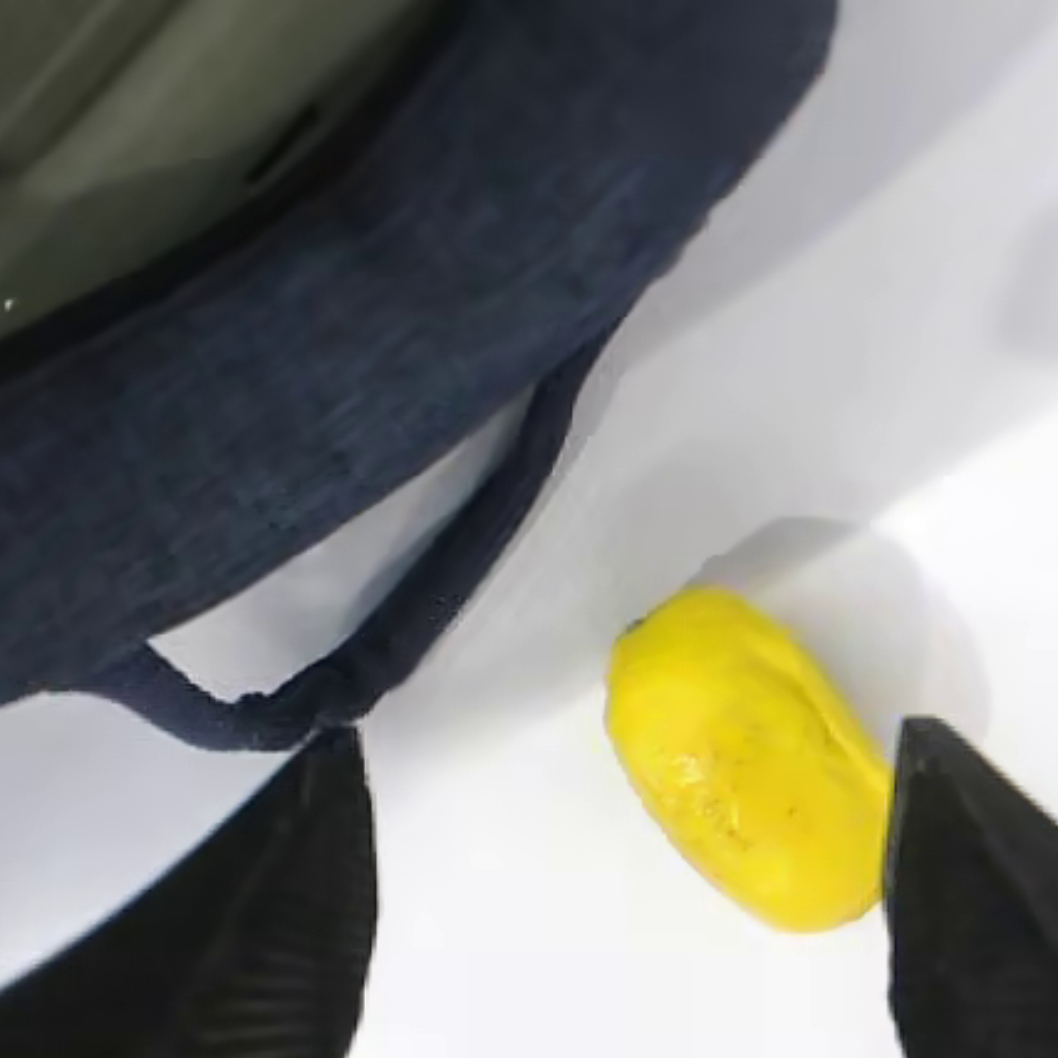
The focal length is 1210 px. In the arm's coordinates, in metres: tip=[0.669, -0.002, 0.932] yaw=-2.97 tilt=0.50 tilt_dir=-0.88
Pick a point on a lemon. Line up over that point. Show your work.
Lemon: at (751, 761)
Spot straight below the gripper: (764, 682)
Offset right in the image ≈ -0.001 m
Offset up in the image ≈ -0.014 m
Image right, in the arm's axes = (cos(yaw), sin(yaw)) = (cos(-2.97), sin(-2.97)) = (-0.985, -0.171)
Image up, in the arm's axes = (-sin(yaw), cos(yaw)) = (0.171, -0.985)
Move = offset right × image right + offset up × image up = -0.001 × (-0.985, -0.171) + (-0.014) × (0.171, -0.985) = (-0.001, 0.014) m
Goal = tip + move = (0.669, -0.002) + (-0.001, 0.014) = (0.668, 0.012) m
Length of the move = √((-0.001)² + 0.014²) = 0.014 m
Lined up to begin with (within 0.02 m)? 0.014 < 0.02, so yes
